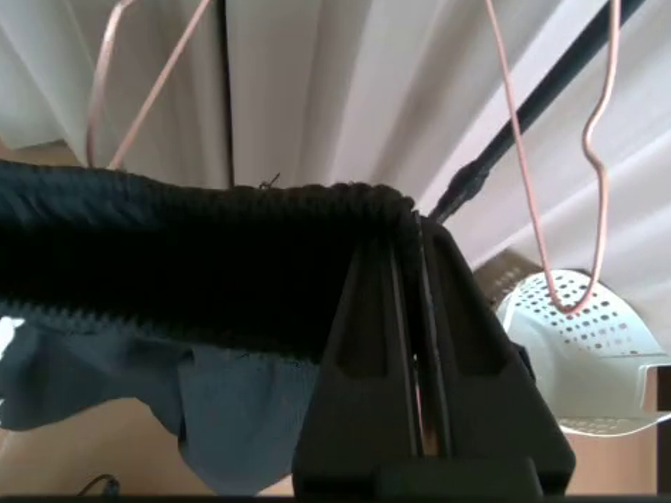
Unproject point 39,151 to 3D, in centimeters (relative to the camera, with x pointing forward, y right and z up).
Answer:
(126.1, -76.5, 26.0)

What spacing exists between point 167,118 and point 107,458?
2.470 ft

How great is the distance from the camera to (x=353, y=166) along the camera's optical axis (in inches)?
34.96

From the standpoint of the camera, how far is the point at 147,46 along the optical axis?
78.5 centimetres

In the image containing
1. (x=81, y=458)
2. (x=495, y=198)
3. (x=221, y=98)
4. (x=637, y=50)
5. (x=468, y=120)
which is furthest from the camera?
(x=81, y=458)

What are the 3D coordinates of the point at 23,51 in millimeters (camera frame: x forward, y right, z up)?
(842, -537, 346)

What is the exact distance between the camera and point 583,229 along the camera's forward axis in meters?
0.90

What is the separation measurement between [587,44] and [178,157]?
93.9 cm

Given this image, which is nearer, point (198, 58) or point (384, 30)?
point (384, 30)

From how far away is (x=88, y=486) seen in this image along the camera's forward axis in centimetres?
103.4

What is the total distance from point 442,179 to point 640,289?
0.59 metres

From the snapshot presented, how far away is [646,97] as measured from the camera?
56.0cm

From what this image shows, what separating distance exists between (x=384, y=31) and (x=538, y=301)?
3.024ft

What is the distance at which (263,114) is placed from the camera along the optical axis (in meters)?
0.80

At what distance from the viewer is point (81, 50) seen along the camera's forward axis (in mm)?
847

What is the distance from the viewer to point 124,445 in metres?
1.08

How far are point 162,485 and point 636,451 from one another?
127.4cm

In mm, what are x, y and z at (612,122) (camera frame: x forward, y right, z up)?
(614, 383, 178)

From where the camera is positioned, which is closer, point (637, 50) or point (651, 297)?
point (637, 50)

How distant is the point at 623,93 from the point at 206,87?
0.60m

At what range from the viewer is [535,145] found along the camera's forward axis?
747 mm

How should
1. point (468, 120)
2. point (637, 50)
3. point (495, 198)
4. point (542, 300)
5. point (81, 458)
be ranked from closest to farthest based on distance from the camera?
1. point (637, 50)
2. point (468, 120)
3. point (495, 198)
4. point (81, 458)
5. point (542, 300)

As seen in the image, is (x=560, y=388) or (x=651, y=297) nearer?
(x=651, y=297)
